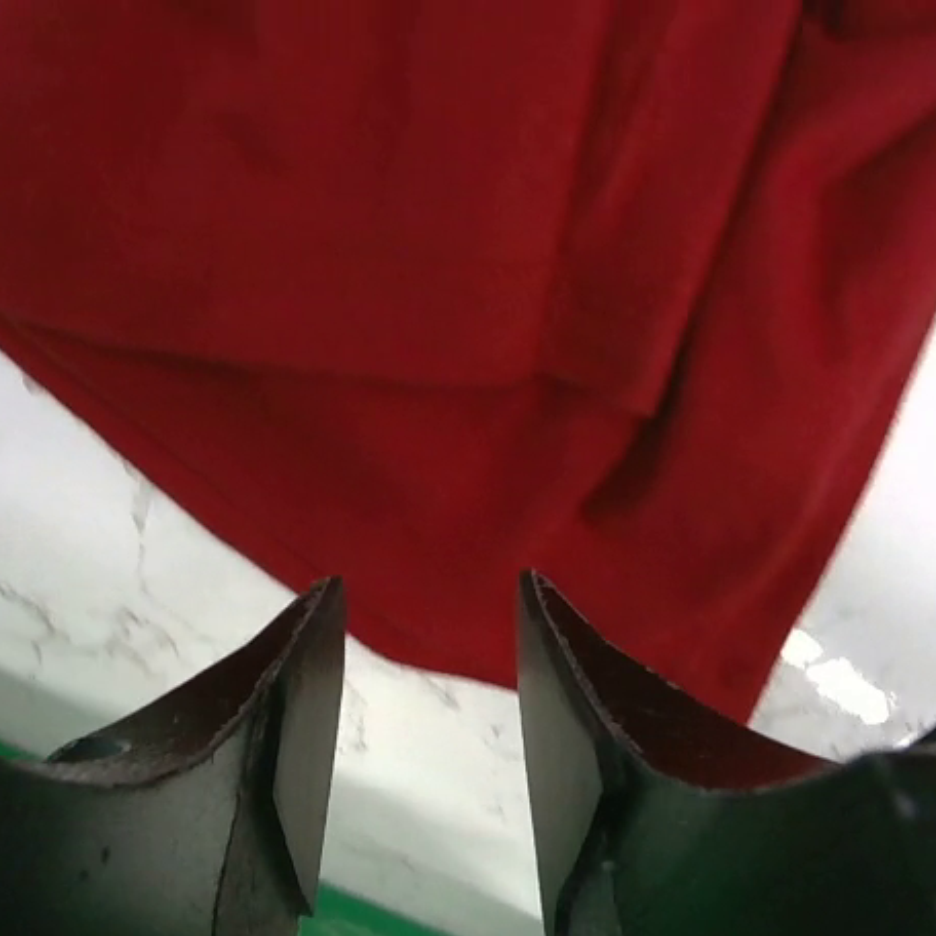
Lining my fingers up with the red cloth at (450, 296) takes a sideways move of 0.5 cm to the right.
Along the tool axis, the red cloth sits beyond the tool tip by 6.8 cm.
